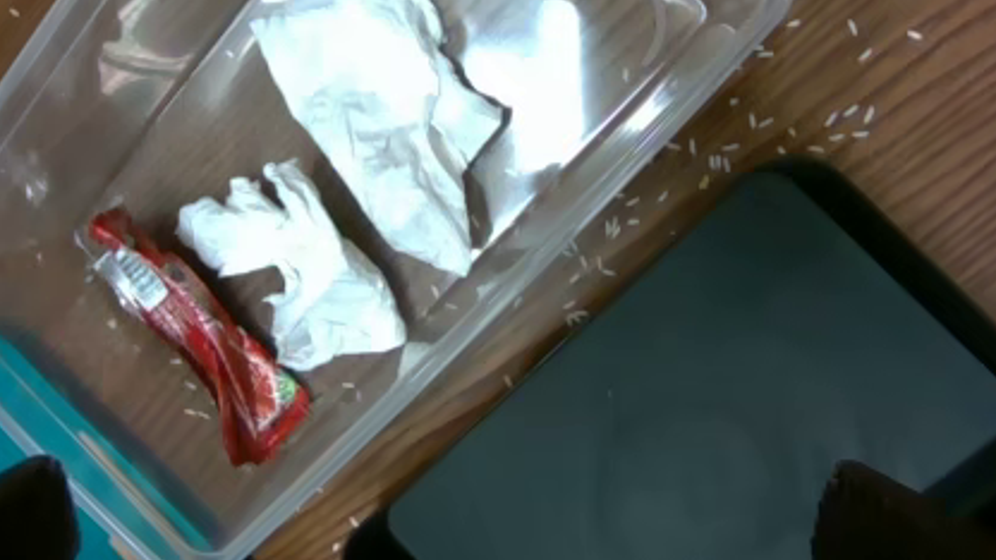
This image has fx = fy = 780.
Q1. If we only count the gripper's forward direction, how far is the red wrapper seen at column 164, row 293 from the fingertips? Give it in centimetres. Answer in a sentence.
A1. The approach depth from the fingertips to the red wrapper seen at column 164, row 293 is about 24.2 cm.

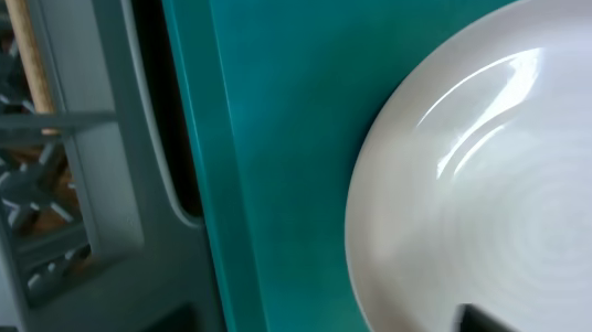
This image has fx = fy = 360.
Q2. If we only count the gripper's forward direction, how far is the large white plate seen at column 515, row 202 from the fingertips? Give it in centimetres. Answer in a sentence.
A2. The approach depth from the fingertips to the large white plate seen at column 515, row 202 is about 6.8 cm.

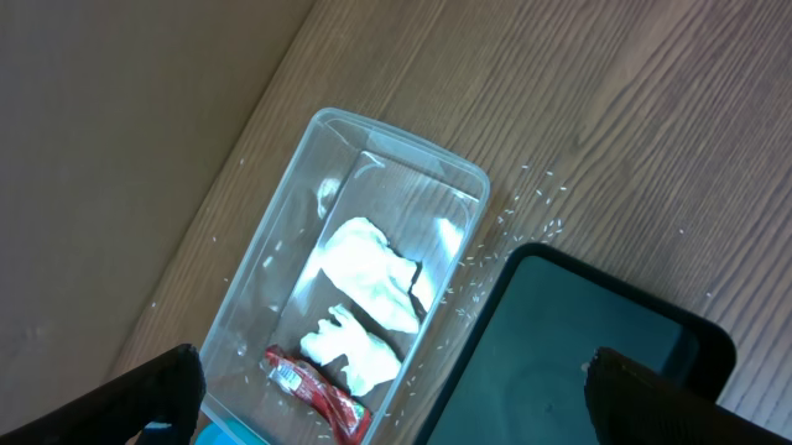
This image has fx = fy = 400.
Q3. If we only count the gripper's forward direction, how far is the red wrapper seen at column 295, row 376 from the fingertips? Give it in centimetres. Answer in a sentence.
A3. The approach depth from the fingertips to the red wrapper seen at column 295, row 376 is about 25.6 cm.

